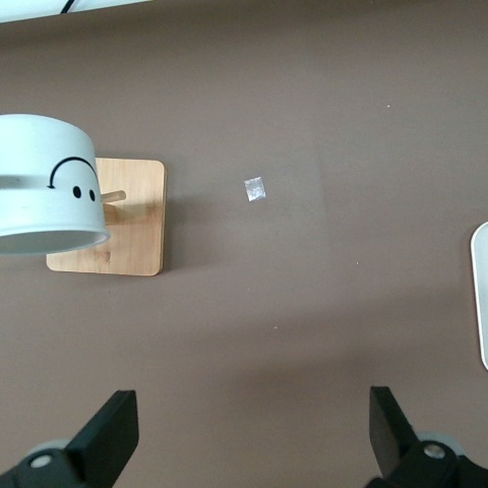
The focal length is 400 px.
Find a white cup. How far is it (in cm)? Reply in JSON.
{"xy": [37, 200], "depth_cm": 26.5}
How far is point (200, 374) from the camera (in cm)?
55.3
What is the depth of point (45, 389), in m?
0.56
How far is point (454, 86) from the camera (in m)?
0.54
